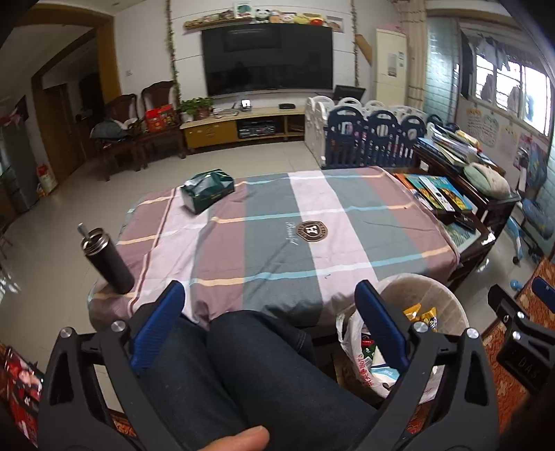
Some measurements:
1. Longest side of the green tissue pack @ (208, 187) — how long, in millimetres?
170 mm
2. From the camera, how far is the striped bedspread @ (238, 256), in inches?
19.3 in
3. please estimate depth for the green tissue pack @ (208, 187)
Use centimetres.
63.3 cm
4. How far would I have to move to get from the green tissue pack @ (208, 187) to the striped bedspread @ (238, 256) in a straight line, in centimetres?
26.1 cm
